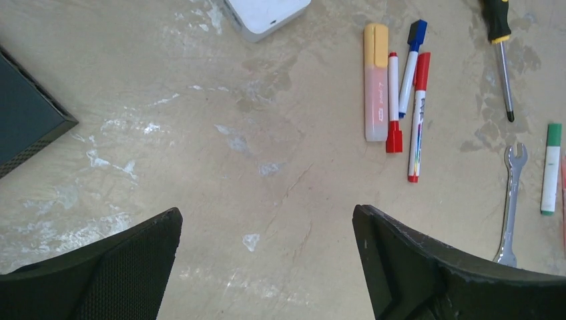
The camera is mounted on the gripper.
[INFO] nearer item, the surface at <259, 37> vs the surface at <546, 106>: the surface at <259, 37>
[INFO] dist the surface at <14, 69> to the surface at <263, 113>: 179 mm
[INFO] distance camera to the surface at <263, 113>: 266 mm
